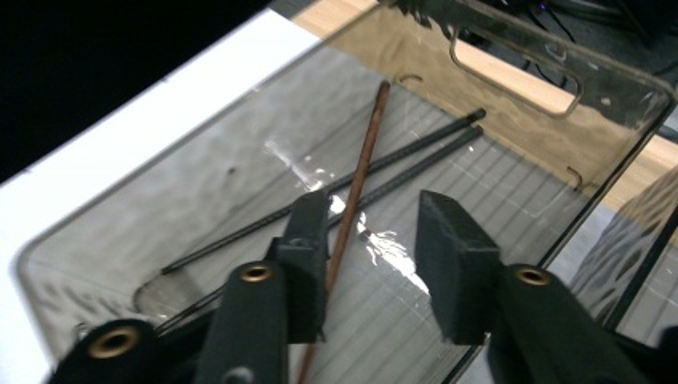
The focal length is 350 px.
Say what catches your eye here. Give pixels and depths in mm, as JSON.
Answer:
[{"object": "tray", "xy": [120, 232], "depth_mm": 175}, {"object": "brown chopstick", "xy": [357, 192], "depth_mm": 219}]

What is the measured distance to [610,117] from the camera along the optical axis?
0.18 metres

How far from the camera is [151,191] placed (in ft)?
0.57

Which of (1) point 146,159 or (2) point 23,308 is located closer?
(2) point 23,308

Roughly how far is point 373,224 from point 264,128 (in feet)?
0.29

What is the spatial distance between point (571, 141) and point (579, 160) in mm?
13

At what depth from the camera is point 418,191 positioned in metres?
0.22

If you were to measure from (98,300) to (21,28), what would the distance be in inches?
10.69

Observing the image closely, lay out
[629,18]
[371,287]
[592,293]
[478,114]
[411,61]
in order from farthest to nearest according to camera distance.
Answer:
[629,18]
[411,61]
[478,114]
[371,287]
[592,293]

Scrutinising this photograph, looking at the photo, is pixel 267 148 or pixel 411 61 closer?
pixel 267 148

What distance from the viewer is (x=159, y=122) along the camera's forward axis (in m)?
0.28

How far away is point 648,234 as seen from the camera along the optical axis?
135 mm

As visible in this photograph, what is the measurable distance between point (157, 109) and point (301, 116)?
14.4 cm

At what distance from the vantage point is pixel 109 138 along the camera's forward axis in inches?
10.81

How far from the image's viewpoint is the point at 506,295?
6.5 cm

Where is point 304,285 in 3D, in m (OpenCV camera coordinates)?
(-0.007, 0.020, 0.074)

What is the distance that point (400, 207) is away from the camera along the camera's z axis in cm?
21.9

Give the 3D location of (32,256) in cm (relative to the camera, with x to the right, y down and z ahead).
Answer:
(-12.8, 2.7, 14.4)
